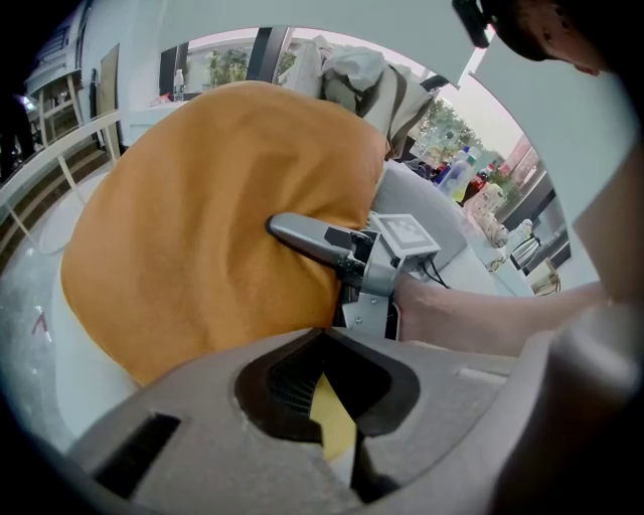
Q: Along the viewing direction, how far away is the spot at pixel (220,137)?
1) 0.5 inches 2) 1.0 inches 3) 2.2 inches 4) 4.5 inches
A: 4
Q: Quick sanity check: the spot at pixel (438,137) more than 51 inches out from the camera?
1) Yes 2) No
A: 2
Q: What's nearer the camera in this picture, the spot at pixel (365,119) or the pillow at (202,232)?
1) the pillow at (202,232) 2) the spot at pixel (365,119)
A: 1
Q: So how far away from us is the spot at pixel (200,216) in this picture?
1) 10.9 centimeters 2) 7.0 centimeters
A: 1
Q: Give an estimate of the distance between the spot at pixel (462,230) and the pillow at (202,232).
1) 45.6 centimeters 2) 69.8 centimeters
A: 1
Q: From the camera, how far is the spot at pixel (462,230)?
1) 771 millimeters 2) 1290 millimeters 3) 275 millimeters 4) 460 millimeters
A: 3
